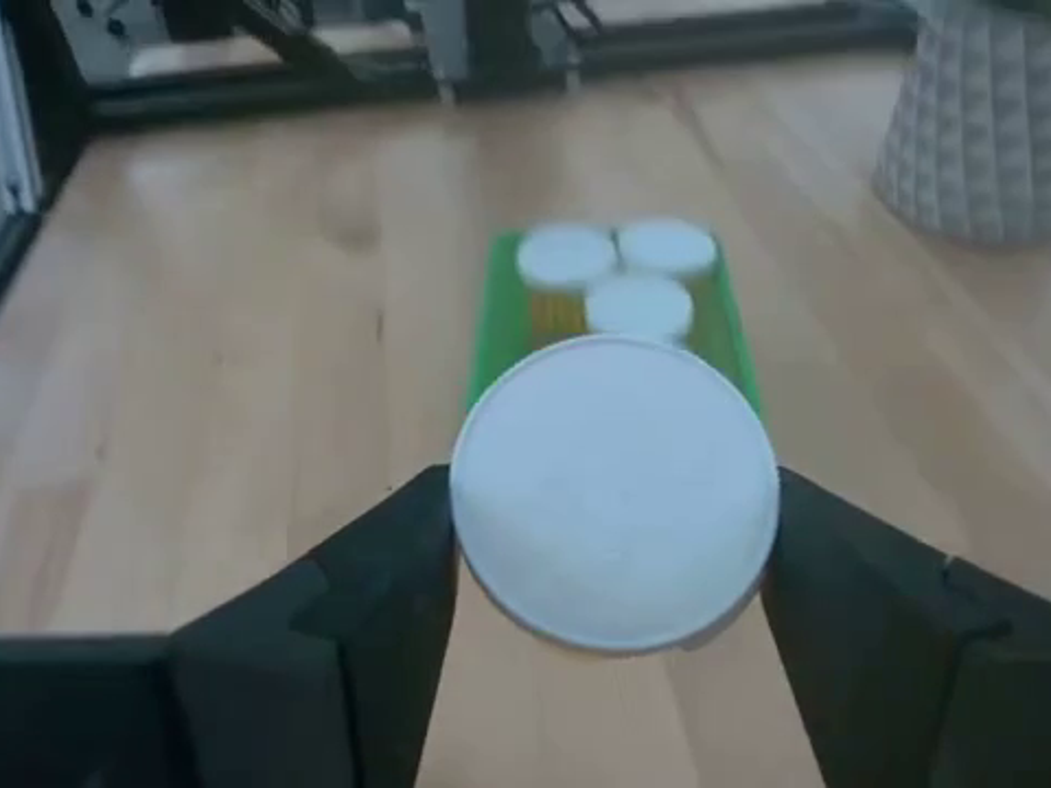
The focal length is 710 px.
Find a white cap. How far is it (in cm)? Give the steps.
Pixel: (611, 473)
Opposite edges: (452, 493), (778, 493)
Apparent size = 778 - 452 = 326 px
Real size ≈ 4.4 cm
Depth = focal length · real size / apparent size = 710 · 4.4 / 326 = 9.6 cm
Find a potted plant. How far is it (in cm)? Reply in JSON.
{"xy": [1041, 77], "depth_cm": 36.4}
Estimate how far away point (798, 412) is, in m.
0.346
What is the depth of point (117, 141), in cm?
57.7
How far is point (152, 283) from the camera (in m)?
0.438
